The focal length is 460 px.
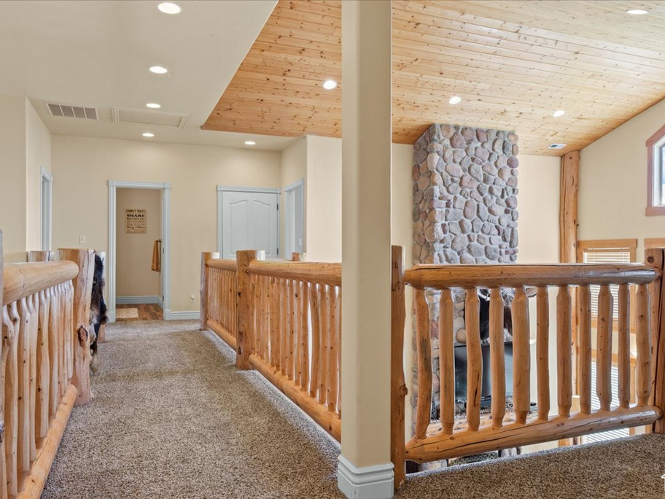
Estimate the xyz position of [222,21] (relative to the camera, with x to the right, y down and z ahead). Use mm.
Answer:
(-778, -1612, 3269)

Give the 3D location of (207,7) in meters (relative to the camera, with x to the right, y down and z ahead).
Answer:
(-0.83, -1.60, 3.06)

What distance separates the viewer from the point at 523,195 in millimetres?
7796

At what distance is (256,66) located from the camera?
498 centimetres

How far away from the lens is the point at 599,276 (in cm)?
221

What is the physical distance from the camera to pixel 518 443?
199 centimetres

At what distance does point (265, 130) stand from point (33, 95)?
2.64 metres

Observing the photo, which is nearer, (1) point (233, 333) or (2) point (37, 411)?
(2) point (37, 411)

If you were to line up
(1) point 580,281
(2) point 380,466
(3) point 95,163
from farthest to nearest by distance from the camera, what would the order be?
(3) point 95,163, (1) point 580,281, (2) point 380,466

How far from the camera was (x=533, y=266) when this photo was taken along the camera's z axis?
2.06m

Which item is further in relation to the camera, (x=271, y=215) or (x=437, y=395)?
(x=271, y=215)

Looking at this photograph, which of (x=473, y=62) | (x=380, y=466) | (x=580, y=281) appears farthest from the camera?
(x=473, y=62)

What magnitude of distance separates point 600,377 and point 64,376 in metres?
2.67

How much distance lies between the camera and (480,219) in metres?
7.00

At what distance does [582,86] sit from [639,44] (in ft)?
2.69

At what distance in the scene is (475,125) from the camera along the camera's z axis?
6868 millimetres

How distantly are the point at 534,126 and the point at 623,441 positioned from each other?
18.8 ft

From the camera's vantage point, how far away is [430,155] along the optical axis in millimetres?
6634

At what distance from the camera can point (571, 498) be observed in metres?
1.69

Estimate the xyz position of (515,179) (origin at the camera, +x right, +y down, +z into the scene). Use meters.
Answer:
(2.82, -1.07, 7.25)

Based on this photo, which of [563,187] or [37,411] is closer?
[37,411]

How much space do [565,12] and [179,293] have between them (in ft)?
19.3

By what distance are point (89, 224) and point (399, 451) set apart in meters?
5.99
